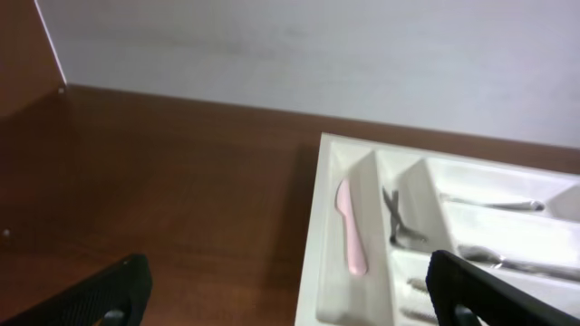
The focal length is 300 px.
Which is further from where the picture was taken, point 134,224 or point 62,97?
point 62,97

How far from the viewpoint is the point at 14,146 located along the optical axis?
487mm

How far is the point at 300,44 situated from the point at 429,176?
13.67 inches

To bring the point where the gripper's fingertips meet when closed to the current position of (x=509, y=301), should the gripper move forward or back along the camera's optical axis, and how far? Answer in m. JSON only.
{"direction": "back", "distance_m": 0.033}

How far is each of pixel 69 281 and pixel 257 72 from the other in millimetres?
479

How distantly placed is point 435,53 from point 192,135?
0.497m

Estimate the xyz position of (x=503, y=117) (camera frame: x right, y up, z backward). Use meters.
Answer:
(0.463, 0.102, -0.638)

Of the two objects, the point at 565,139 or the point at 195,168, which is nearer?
the point at 195,168

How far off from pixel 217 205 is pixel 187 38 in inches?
14.65

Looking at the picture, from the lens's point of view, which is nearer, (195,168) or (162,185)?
(162,185)

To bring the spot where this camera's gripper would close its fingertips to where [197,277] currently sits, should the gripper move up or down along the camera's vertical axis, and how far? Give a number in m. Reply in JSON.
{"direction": "down", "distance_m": 0.098}

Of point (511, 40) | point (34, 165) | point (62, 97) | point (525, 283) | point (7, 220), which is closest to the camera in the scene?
point (525, 283)

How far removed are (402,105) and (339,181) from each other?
0.900ft

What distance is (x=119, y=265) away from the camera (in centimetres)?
8.1

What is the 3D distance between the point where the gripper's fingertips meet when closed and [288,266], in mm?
282

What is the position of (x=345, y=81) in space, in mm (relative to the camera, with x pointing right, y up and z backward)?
(114, 174, -623)

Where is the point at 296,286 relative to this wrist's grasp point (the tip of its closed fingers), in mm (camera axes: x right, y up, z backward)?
(7, -109, -247)

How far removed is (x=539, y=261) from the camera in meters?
0.403

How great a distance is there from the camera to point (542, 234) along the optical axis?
0.413 metres

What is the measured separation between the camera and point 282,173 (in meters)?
0.499

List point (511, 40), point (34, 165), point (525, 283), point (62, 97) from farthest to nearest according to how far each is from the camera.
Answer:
1. point (62, 97)
2. point (511, 40)
3. point (34, 165)
4. point (525, 283)

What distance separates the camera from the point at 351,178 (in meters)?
0.497

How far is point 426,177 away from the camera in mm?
469

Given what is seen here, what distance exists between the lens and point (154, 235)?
0.378m

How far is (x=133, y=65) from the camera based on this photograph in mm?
642

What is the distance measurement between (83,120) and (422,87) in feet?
2.244

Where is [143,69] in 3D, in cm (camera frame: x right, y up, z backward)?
(-32.7, 20.9, -64.5)
